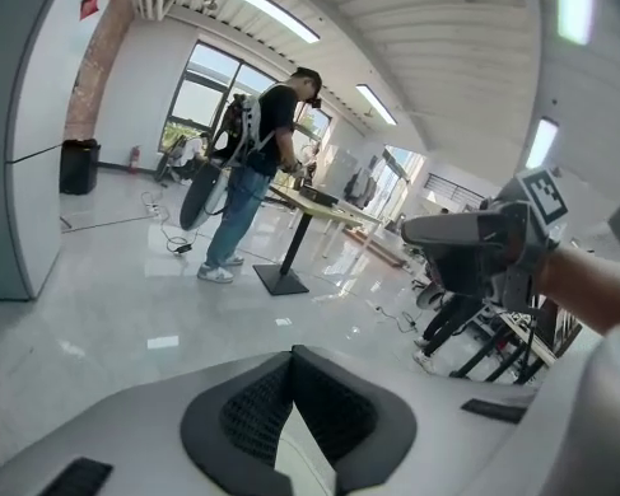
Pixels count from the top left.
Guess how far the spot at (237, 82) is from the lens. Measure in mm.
The estimated depth of the spot at (237, 82) from the camera is 2785 millimetres.
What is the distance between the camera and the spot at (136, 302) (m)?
Measured from the camera, the spot at (136, 302) is 0.767 metres away.
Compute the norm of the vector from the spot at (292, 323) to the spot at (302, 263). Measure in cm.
The 3D distance between the spot at (292, 323) and the spot at (302, 263) comes to 93.9 centimetres.
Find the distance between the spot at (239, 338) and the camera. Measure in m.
Measured from the camera, the spot at (239, 338) is 0.925 metres away.
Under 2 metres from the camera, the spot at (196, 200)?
yep
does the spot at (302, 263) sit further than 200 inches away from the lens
nope
